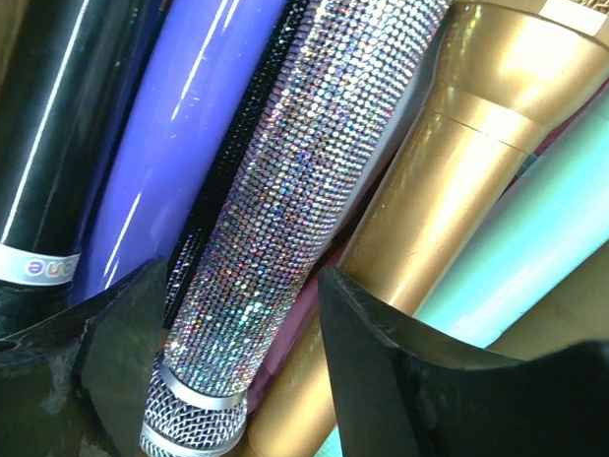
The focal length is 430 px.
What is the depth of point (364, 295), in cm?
11.3
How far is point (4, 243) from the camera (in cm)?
12.0
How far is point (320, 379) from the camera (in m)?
0.156
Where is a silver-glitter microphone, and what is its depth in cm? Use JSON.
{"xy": [312, 157], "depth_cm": 12.4}
